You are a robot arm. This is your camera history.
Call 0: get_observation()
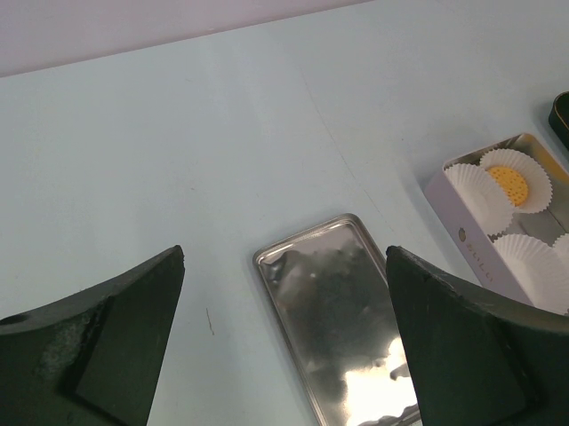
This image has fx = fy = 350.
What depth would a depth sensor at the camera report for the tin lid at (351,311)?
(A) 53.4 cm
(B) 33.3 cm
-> B
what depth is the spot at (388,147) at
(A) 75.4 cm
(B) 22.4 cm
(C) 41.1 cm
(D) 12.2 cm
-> C
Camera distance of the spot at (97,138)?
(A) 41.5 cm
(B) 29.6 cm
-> A
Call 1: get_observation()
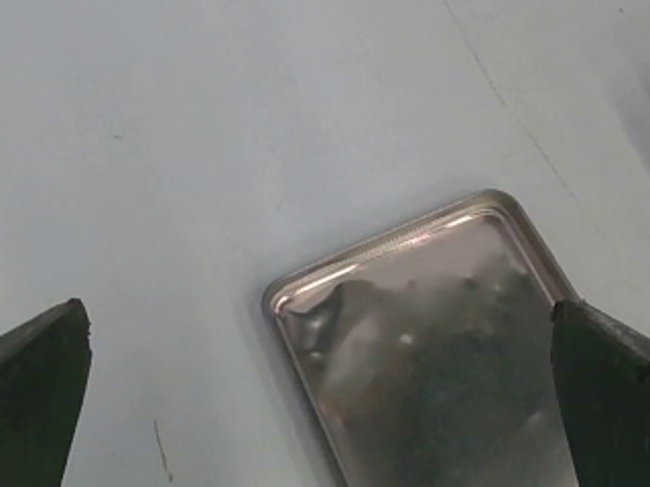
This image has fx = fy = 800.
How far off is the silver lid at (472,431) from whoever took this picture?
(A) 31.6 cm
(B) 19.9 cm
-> A
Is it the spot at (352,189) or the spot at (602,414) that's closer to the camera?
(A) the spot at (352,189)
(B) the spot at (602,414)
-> B
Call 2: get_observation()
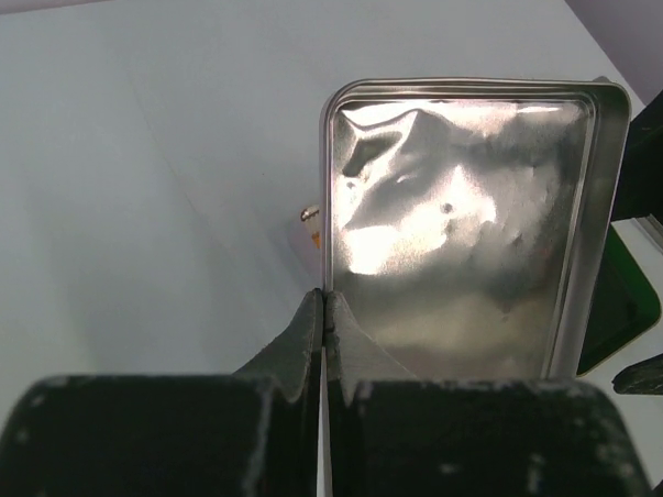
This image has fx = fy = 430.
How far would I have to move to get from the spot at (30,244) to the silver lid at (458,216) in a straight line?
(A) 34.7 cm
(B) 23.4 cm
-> A
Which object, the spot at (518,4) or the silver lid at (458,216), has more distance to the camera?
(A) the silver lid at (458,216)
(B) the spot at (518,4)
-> B
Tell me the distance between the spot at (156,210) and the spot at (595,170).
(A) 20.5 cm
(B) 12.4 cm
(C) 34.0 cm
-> C
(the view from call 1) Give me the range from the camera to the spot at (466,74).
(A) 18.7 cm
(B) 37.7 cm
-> B
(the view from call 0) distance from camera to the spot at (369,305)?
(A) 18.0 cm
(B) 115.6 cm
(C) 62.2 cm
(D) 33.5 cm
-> D
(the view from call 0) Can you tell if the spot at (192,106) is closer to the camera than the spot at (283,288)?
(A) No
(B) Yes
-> A
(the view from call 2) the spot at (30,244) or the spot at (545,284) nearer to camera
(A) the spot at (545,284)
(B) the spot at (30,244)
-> A
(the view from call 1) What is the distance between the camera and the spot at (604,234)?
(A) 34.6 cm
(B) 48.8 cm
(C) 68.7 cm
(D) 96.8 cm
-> A
